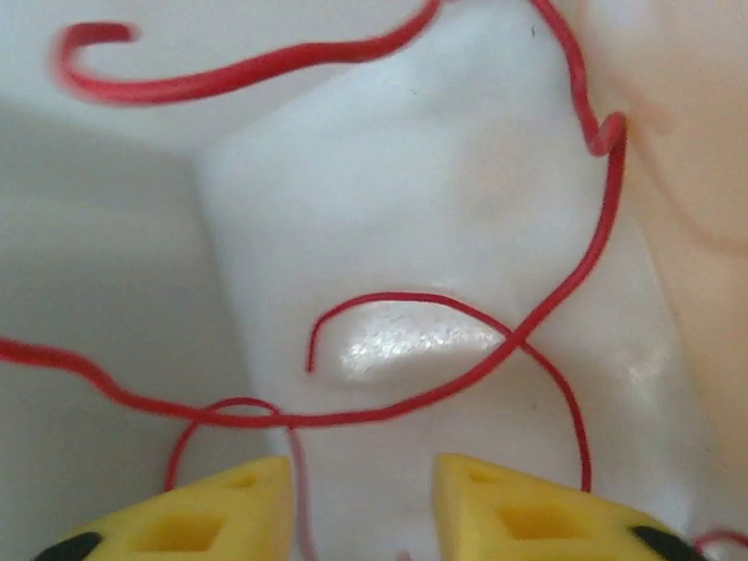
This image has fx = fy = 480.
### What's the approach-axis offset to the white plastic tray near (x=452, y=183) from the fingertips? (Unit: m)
0.04

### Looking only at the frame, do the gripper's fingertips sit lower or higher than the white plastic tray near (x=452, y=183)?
Lower.

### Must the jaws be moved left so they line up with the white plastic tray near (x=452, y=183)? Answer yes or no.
No.

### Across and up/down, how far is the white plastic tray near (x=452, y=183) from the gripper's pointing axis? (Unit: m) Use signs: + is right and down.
[0.02, -0.05]

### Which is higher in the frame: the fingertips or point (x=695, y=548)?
The fingertips.

